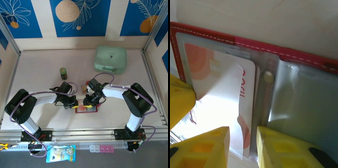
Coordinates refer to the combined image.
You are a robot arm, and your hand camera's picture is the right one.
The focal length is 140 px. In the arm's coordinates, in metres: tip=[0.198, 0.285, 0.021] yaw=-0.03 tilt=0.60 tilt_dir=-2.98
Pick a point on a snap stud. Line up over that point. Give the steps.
Snap stud: pixel (267, 76)
Where the gripper would land: (248, 127)
Gap right in the image ≈ 0.010 m
Gap up in the image ≈ 0.044 m
Image right, in the arm's axes = (cos(yaw), sin(yaw)) = (cos(-0.03), sin(-0.03)) = (1.000, -0.030)
Image up, in the arm's axes = (-sin(yaw), cos(yaw)) = (0.030, 1.000)
Move = gap right × image right + gap up × image up = 0.010 × (1.000, -0.030) + 0.044 × (0.030, 1.000) = (0.011, 0.044) m
New position = tip + move = (0.198, 0.285) + (0.011, 0.044) = (0.209, 0.329) m
Distance to move = √(0.011² + 0.044²) = 0.045 m
Lined up to begin with (within 0.02 m)? 0.045 ≥ 0.02, so no
